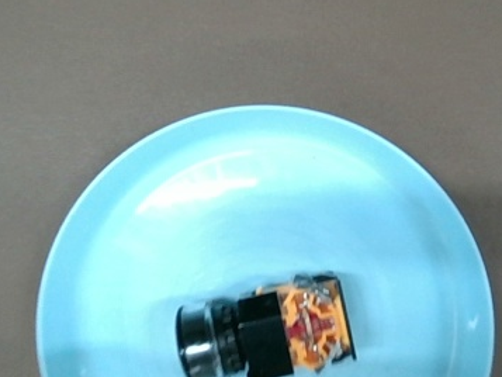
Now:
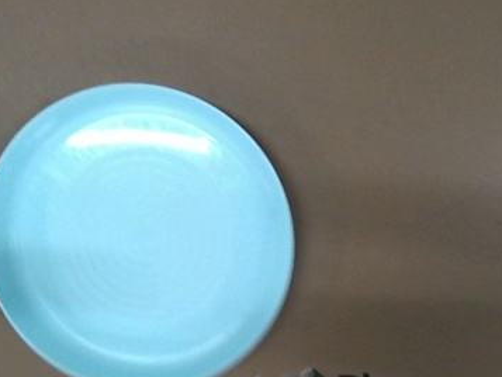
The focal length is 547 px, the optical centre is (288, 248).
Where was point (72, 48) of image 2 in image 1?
[141, 70]
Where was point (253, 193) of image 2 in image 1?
[419, 243]
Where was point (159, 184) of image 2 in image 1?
[281, 246]
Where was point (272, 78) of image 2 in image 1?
[424, 77]
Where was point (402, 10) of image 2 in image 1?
out of view
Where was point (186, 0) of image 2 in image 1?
out of view
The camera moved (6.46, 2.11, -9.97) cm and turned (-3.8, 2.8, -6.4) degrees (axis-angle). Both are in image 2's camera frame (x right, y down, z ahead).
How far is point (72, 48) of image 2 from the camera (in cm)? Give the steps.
Match in image 1: (141, 70)
Lens distortion: small
Without the rotation = (141, 70) rotated by (3.8, -2.8, 6.4) degrees = (132, 9)
Shift in x = 132 - 72 = 60 px
Pixels from centre = 132 - 288 = -156 px
Depth = (focal length * move right - pixels from centre * move ahead) / shift = (547 * 6.46 - (-156) * (-9.97)) / 60 = (3533.62 - 1555.32) / 60 = 1978.3 / 60 = 33.0 cm
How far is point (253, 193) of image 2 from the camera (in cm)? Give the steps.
Match in image 1: (419, 243)
Lens distortion: small
Without the rotation = (419, 243) rotated by (3.8, -2.8, 6.4) degrees = (393, 220)
Shift in x = 393 - 253 = 140 px
Pixels from centre = 393 - 288 = 105 px
Depth = (focal length * move right - pixels from centre * move ahead) / shift = (547 * 6.46 - 105 * (-9.97)) / 140 = (3533.62 - (-1046.85)) / 140 = 4580.47 / 140 = 32.7 cm
